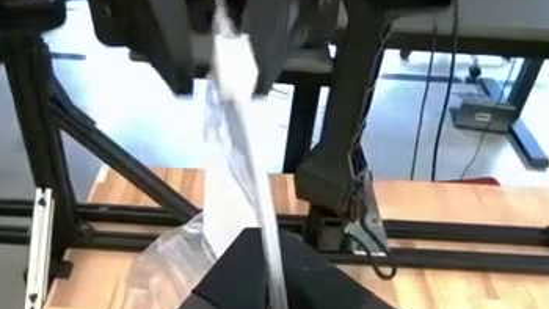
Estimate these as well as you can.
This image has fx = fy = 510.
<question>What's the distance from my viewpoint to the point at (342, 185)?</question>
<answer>about 0.626 metres</answer>
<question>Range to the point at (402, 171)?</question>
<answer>about 2.169 metres</answer>
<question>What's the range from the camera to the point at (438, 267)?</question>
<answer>about 0.711 metres</answer>
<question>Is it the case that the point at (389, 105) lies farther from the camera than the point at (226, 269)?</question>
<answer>yes</answer>
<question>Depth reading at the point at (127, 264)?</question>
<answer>about 0.659 metres</answer>
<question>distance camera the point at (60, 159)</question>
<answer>about 0.593 metres</answer>
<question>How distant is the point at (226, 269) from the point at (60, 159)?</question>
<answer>about 0.569 metres</answer>
